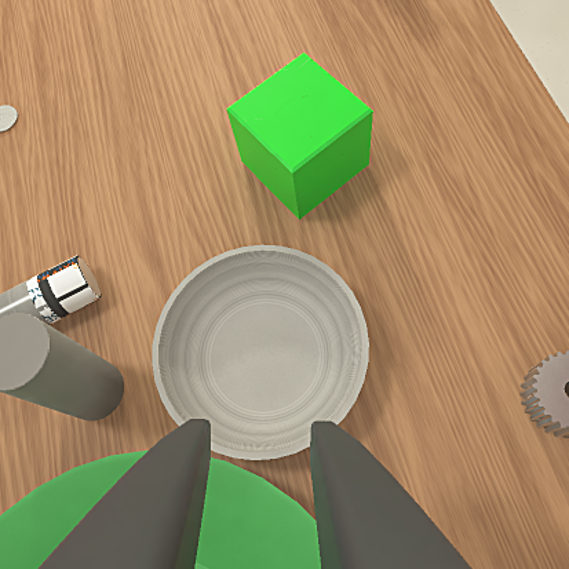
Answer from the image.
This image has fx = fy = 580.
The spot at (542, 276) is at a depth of 30 centimeters.
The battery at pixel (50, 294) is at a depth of 29 centimeters.
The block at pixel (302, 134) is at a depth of 28 centimeters.
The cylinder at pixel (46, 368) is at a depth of 22 centimeters.
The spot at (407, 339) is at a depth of 29 centimeters.
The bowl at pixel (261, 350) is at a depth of 29 centimeters.
